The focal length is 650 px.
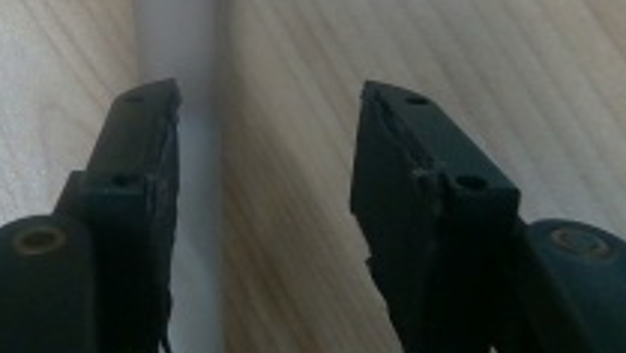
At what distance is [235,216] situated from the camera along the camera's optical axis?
0.466ft

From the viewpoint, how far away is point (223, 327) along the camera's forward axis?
0.140 meters

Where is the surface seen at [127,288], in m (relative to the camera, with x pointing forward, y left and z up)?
(0.077, 0.022, -0.014)

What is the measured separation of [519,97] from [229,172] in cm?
6.7

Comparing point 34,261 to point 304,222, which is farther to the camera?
point 304,222

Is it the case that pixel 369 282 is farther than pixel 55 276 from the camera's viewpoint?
Yes

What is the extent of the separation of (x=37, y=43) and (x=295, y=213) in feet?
0.222

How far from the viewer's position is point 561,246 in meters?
0.076

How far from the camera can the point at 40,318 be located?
5.9 cm

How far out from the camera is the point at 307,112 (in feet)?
0.474

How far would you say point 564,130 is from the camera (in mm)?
155

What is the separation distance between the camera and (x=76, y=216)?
7.4cm

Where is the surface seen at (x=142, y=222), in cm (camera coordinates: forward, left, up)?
(7.5, 2.0, -0.5)

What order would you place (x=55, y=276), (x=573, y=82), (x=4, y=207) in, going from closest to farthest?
(x=55, y=276) → (x=4, y=207) → (x=573, y=82)

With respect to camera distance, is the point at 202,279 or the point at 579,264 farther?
the point at 202,279

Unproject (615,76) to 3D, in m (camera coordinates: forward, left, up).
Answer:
(0.157, -0.067, 0.023)

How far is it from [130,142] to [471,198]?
0.043 metres

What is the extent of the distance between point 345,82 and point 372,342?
0.057 meters

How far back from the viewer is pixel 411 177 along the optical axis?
0.084m

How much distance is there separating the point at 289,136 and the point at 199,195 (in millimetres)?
24

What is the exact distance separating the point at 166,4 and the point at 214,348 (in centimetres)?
7.3

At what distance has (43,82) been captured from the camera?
133 millimetres

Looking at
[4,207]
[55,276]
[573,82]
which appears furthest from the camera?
[573,82]
